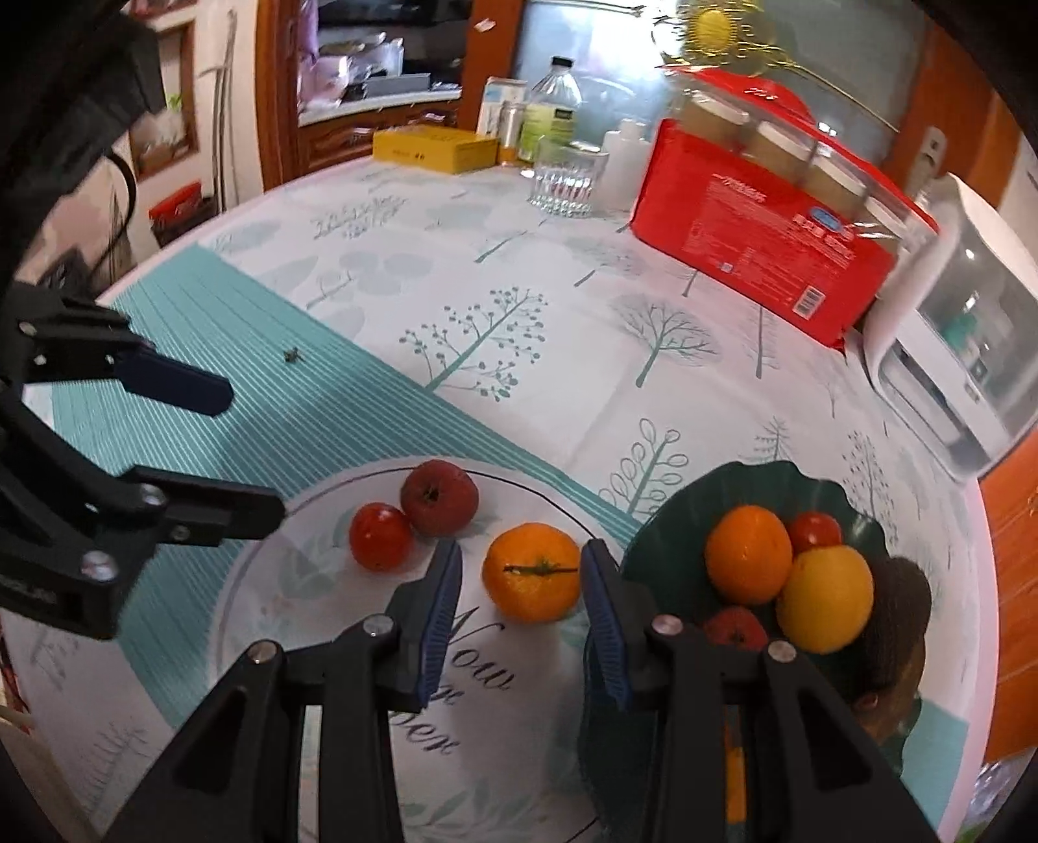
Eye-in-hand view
In terms of the image's left and right, which way does the orange tangerine at (534, 573) go to reach the dark green wavy-rimmed dish at (837, 493)?
Right
To get to the smaller red tomato-like fruit at (381, 536), must the dark green wavy-rimmed dish at (837, 493) move right or left in the picture?
Left
The dark red apple-like fruit at (440, 498) is the target. Which way does the dark green wavy-rimmed dish at (837, 493) have to move in the image to reach it, right or left?
Left
